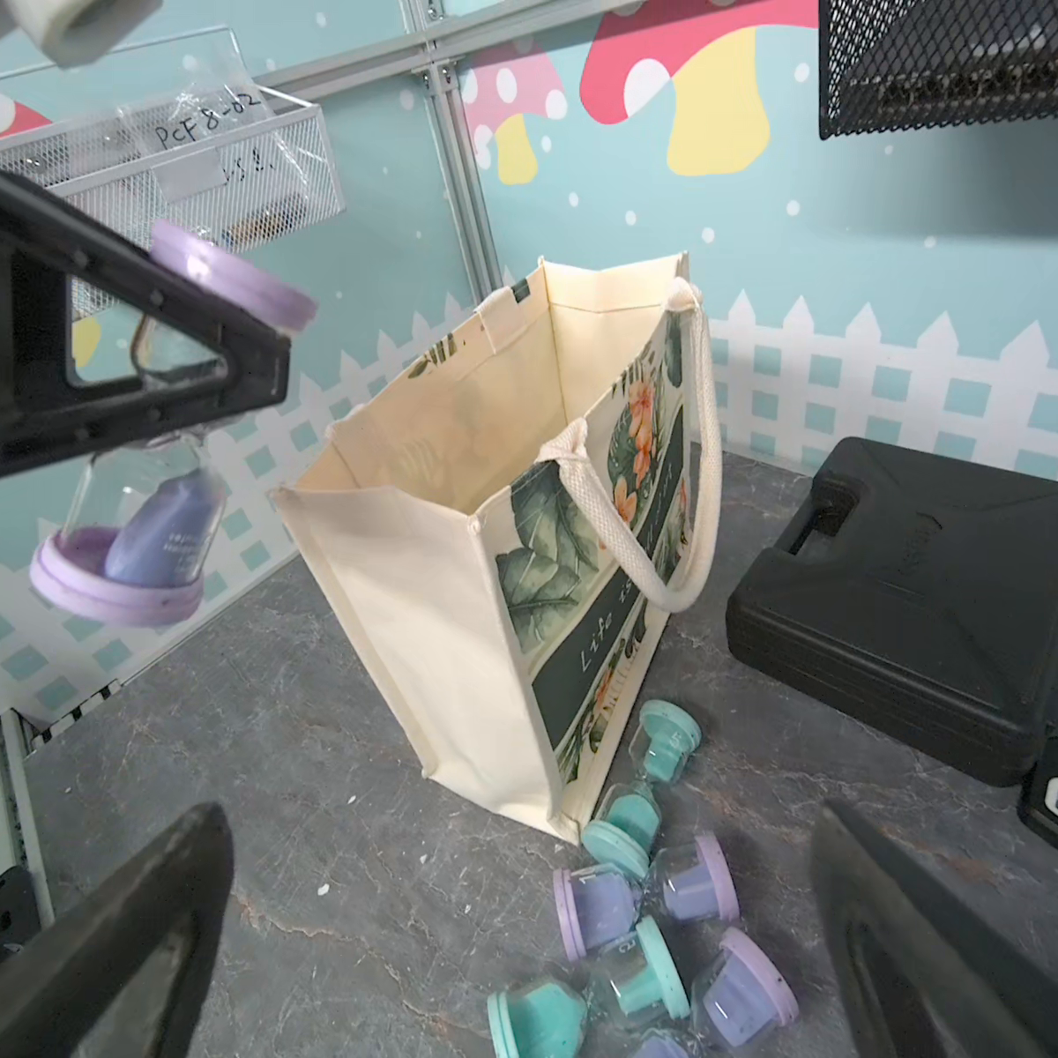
I need the width of the cream canvas bag.
A: 0.259 meters
B: 0.387 meters
-> A
Okay, the cream canvas bag versus the purple hourglass: which one's closer to the camera?
A: the cream canvas bag
B: the purple hourglass
-> B
